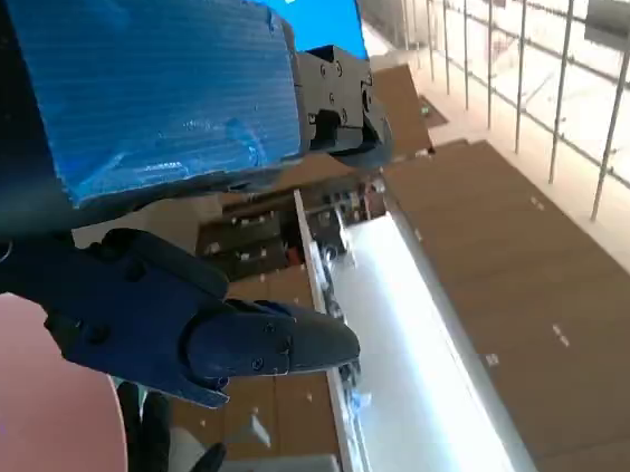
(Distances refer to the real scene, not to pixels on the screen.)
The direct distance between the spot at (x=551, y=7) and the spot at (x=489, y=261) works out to 2.45 m.
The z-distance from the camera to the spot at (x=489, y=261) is 2.50 m.
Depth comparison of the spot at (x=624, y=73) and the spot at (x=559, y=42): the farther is the spot at (x=559, y=42).
